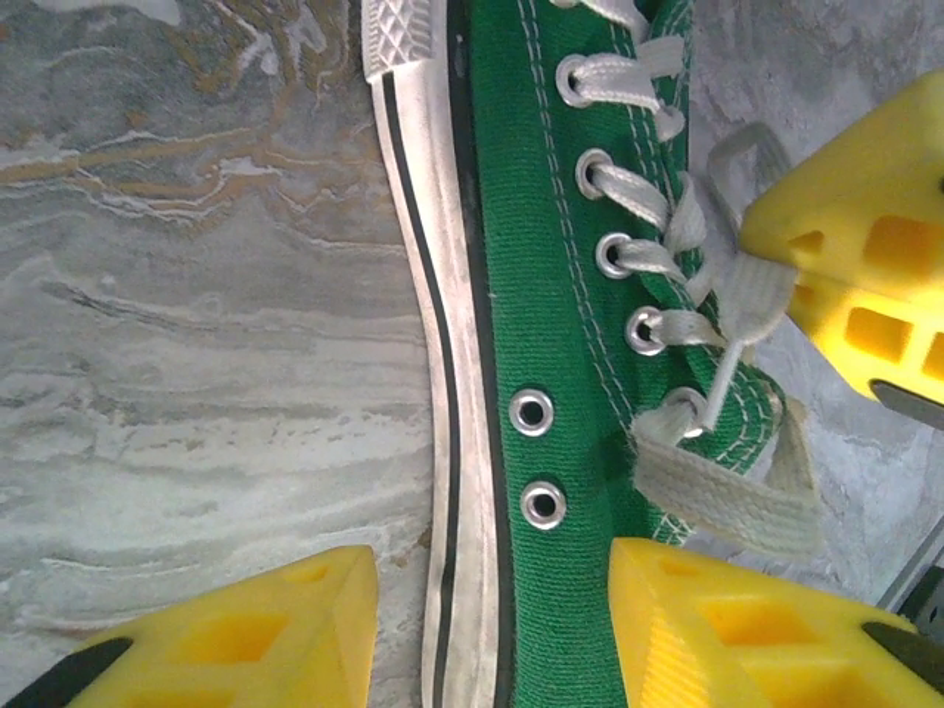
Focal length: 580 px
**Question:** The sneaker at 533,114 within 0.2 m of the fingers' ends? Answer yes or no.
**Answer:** Yes.

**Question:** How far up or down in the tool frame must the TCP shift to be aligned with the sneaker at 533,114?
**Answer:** Up: 0.066 m.

